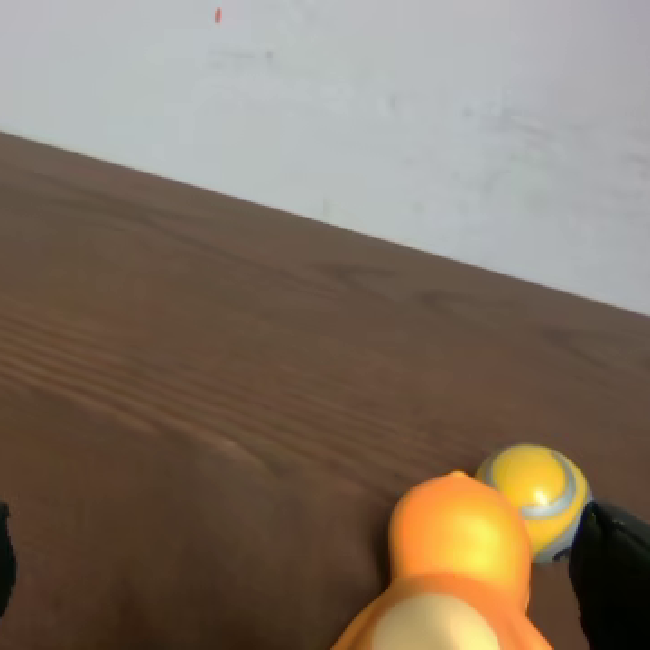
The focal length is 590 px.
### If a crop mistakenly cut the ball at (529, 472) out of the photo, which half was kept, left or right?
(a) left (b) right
a

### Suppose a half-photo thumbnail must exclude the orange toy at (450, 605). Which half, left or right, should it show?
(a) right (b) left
b

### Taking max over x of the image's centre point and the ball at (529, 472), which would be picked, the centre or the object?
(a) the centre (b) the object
b

